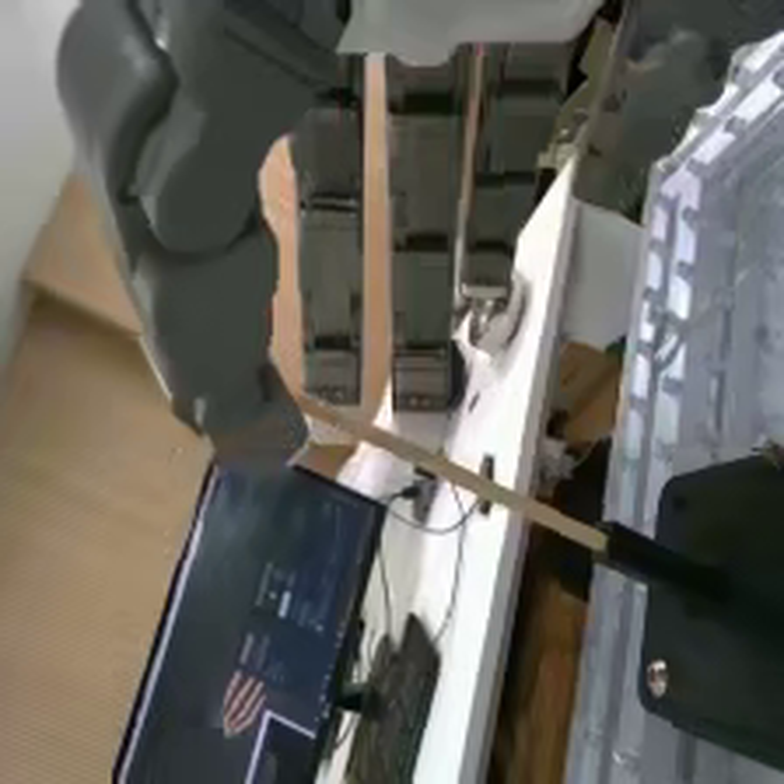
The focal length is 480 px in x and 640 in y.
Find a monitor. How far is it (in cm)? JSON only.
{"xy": [253, 614], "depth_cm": 82.4}
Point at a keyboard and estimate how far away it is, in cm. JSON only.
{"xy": [397, 708], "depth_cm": 67.5}
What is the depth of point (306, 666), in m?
0.81
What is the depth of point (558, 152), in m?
2.34
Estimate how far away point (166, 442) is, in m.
2.47
